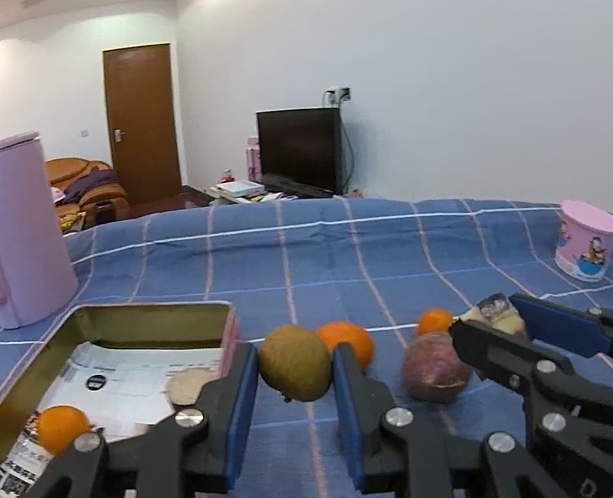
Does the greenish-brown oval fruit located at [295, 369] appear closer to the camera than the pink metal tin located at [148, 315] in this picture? yep
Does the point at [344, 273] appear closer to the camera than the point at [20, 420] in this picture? nope
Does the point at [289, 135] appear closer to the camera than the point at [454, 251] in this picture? nope
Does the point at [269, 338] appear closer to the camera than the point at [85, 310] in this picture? yep
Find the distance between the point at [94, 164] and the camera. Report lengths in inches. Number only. 124
